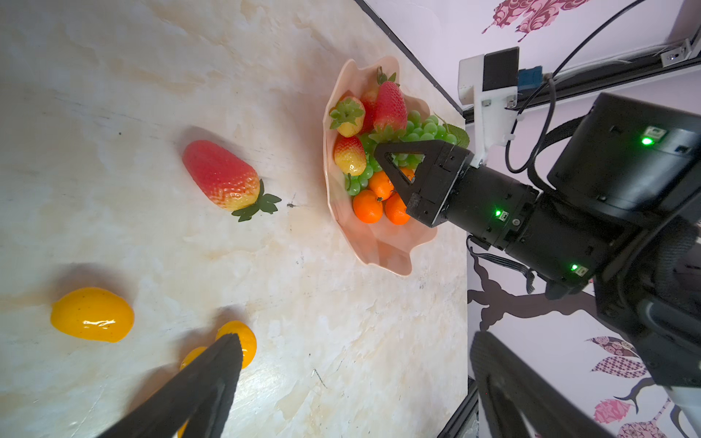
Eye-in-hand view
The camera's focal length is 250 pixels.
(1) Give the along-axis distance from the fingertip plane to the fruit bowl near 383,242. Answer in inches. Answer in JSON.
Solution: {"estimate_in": 8.6}
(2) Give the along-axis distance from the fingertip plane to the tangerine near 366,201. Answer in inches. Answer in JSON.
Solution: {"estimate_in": 8.7}
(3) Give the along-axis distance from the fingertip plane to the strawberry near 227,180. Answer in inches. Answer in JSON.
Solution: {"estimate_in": 4.6}
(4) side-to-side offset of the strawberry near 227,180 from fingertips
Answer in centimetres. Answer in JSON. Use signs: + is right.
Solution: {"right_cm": -9.6}
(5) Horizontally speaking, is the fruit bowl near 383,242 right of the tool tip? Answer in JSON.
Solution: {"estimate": true}
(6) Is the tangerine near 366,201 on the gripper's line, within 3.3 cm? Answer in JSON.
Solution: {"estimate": false}
